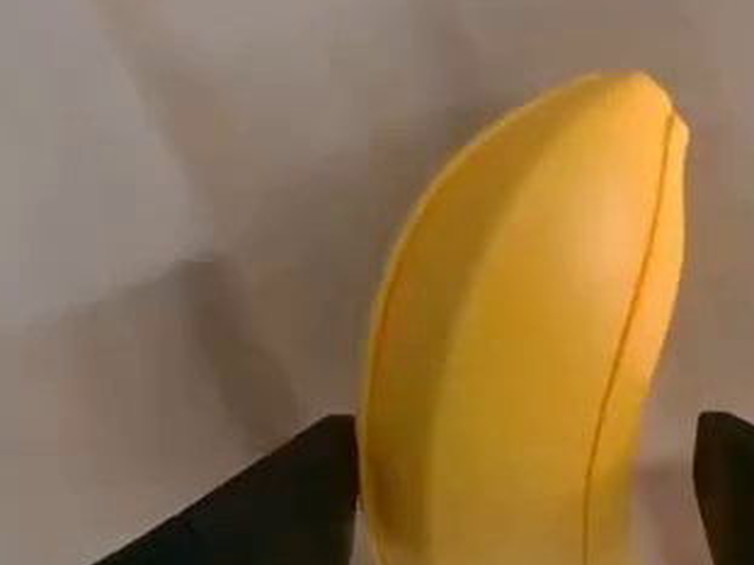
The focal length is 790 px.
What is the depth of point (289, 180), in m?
0.12
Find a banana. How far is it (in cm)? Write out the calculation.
Location: (529, 284)
Opposite edges: (362, 409), (638, 409)
Size in pixels = 638 - 362 = 276 px
Actual size ~ 3.4 cm
Depth = focal length * actual size / size in pixels = 790 * 3.4 / 276 = 9.7 cm
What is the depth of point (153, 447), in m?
0.13
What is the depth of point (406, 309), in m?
0.10
